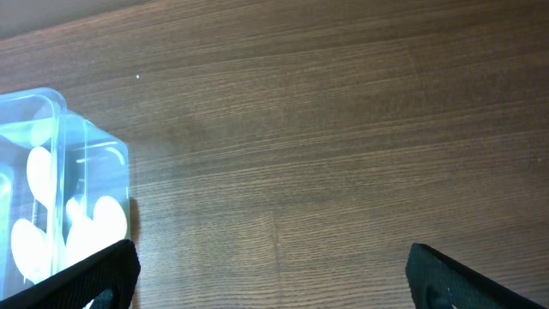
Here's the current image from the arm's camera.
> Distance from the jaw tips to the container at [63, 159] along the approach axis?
18.1 cm
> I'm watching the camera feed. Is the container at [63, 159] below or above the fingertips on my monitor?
above
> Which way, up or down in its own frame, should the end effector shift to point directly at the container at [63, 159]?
down
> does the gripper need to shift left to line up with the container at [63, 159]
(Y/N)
Y
